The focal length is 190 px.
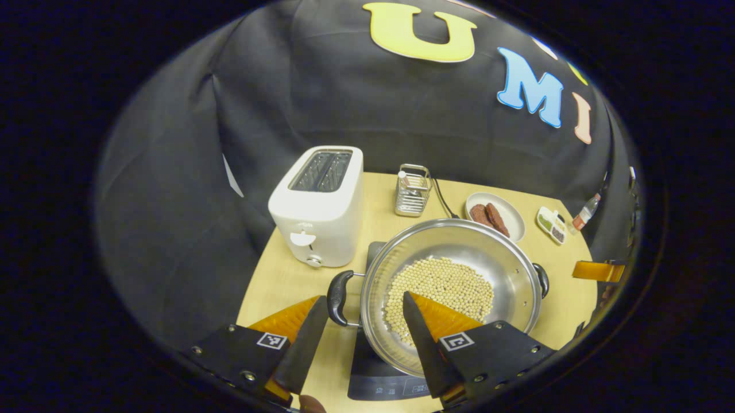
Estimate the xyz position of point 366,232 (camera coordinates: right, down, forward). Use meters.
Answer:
(-0.001, 0.055, 0.418)

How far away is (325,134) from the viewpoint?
507mm

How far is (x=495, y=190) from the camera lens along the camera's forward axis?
1.855 ft

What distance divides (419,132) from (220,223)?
752mm

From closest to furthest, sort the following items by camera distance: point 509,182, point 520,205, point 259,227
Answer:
1. point 520,205
2. point 509,182
3. point 259,227

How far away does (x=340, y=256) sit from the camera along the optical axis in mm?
308

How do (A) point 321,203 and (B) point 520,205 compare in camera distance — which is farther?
(B) point 520,205

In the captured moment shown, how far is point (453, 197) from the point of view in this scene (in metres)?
0.523

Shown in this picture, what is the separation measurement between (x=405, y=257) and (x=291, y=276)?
0.227 meters

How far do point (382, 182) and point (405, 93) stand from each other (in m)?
0.315

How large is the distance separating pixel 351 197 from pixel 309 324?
0.656 feet

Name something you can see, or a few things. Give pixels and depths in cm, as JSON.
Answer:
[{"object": "pot", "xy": [453, 287], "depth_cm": 25.5}]

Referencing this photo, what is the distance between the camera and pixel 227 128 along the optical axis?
439 millimetres

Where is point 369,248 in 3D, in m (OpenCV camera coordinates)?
(0.005, 0.079, 0.334)

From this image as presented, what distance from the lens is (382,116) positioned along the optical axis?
1.505ft

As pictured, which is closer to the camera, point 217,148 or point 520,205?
point 217,148

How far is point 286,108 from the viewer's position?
1.406ft

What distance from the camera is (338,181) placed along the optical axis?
285mm
